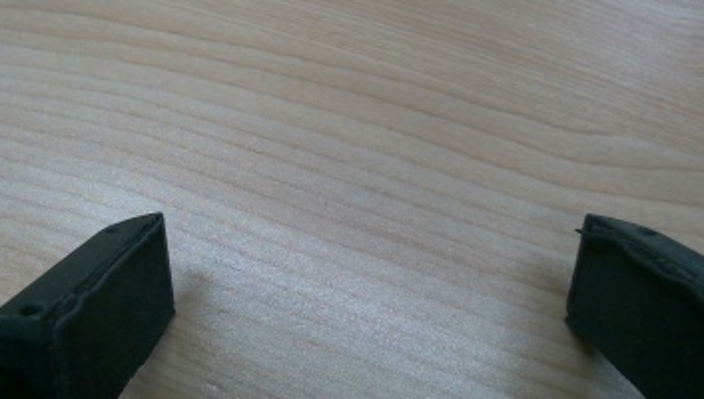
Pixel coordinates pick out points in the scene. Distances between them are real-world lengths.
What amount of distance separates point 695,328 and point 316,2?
13.1cm

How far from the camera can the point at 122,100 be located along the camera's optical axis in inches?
4.89

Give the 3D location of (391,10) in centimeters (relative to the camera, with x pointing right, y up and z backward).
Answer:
(1.3, 6.2, -14.3)

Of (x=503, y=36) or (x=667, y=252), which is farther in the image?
(x=503, y=36)

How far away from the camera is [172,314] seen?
9.7 cm

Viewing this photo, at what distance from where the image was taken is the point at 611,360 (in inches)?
3.18

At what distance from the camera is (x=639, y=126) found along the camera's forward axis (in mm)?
127

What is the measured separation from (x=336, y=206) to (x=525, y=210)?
49 millimetres

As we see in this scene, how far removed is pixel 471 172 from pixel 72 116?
114 millimetres

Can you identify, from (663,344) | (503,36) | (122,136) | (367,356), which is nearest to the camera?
(663,344)

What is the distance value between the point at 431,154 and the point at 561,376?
0.201 ft

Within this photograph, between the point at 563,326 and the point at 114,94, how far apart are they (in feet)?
0.445

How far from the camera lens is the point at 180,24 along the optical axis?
0.452 feet

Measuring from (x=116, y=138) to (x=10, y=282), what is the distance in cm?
4.5

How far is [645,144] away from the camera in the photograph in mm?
125

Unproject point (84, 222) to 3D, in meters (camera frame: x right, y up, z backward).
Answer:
(-0.069, -0.006, -0.108)

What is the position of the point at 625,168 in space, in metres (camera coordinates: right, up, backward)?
(0.074, 0.008, -0.121)

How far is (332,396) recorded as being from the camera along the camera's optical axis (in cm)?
9.3

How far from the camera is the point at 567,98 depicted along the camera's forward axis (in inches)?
5.14

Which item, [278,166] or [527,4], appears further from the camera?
[527,4]

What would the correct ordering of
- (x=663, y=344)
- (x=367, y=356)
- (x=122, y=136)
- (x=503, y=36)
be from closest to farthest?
(x=663, y=344) → (x=367, y=356) → (x=122, y=136) → (x=503, y=36)

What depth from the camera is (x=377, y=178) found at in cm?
11.7

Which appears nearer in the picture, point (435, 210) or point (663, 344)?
point (663, 344)
